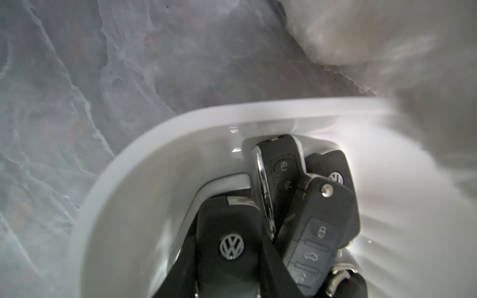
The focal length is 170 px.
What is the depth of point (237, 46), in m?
0.117
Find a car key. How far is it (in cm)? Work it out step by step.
Pixel: (322, 208)
Edges: (289, 226), (339, 246)
Span in the image = sqrt((339 - 289)**2 + (246 - 226)**2) = 54 px
Actual span ~ 3.4 cm
Depth = focal length * actual span / span in the image = 170 * 3.4 / 54 = 10.7 cm
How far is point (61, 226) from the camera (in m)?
0.105
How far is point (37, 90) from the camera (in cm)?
10.1
